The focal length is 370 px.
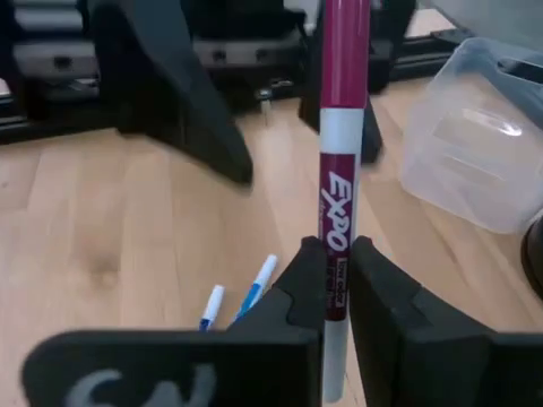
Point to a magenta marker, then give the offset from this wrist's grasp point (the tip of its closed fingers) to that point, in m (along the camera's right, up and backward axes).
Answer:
[341, 68], offset (-0.002, 0.053, 0.017)

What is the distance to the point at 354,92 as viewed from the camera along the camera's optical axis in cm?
9.2

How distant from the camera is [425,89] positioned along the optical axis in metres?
0.468

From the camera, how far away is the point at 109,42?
0.146m

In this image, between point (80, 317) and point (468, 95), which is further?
point (468, 95)

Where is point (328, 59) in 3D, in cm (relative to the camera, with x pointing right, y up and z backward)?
(1.5, 3.6, -9.2)

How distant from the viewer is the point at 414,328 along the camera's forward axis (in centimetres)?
5.8

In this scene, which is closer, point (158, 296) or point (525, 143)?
point (158, 296)

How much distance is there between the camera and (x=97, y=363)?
36 mm

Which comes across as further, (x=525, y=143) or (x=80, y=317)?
(x=525, y=143)

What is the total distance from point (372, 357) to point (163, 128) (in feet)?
0.398

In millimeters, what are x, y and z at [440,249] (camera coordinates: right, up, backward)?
(153, -41, -320)

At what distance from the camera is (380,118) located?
44.1 centimetres

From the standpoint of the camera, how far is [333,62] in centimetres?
9.1

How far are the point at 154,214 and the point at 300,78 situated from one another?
0.736 feet

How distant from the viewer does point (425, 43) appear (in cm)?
50.1

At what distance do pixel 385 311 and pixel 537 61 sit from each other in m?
0.464

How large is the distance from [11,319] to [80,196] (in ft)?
0.424
